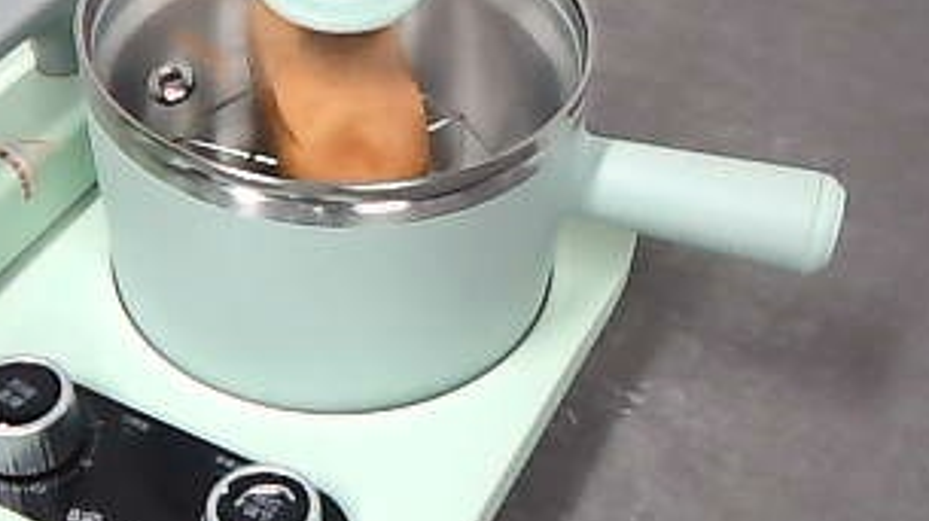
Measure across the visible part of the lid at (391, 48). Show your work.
Real size ~ 15.2 cm
Edge pixels: (80, 48), (586, 48)
Apparent size = 586 - 80 = 506 px
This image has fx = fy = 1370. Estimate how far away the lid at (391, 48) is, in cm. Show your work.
Depth = focal length * real size / apparent size = 1370 * 15.2 / 506 = 41.2 cm
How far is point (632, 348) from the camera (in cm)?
53.3
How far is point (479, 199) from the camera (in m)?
0.383
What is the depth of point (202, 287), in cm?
40.6
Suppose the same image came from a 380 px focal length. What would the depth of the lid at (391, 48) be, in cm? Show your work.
Depth = focal length * real size / apparent size = 380 * 15.2 / 506 = 11.4 cm
